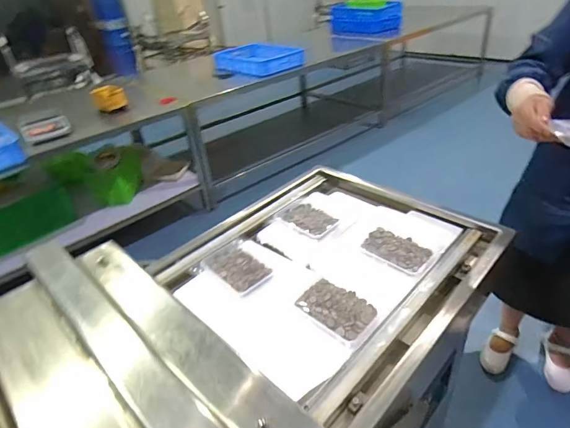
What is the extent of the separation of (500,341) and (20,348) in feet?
4.96

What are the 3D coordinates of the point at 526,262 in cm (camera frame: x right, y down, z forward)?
(73.4, 14.6, 115.3)

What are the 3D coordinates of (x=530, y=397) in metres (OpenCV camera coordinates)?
(0.878, 0.658, 1.361)

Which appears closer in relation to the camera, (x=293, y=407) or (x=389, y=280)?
(x=293, y=407)

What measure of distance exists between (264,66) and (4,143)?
153.4 cm

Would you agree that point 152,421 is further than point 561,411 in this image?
No

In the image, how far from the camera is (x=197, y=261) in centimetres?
89.5

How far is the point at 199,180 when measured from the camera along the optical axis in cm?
243.1

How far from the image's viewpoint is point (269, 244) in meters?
0.95

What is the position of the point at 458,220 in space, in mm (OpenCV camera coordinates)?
(439, 16, 963)

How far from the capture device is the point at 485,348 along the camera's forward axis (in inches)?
56.56

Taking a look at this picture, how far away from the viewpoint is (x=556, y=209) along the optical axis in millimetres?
1047

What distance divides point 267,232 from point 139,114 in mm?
1716

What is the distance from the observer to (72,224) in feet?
7.49

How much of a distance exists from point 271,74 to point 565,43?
6.022ft

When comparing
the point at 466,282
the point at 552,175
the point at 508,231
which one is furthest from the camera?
the point at 552,175

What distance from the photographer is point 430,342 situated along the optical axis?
25.82 inches

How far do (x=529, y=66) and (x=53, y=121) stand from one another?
2043 millimetres

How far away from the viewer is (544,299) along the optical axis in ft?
3.82

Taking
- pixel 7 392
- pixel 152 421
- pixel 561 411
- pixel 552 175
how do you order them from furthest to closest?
pixel 561 411, pixel 552 175, pixel 7 392, pixel 152 421

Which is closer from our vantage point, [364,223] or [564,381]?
[364,223]

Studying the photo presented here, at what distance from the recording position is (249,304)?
751 mm

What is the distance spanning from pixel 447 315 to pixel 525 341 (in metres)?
1.03
